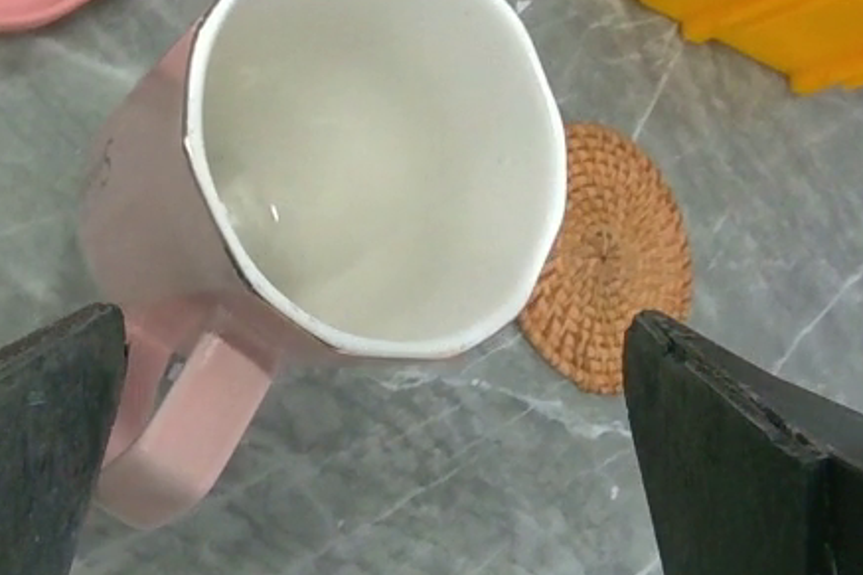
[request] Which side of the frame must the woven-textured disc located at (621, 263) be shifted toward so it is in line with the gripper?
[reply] Left
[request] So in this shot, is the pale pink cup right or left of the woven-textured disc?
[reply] Left
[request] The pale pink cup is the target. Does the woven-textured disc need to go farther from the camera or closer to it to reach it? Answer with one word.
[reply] Closer
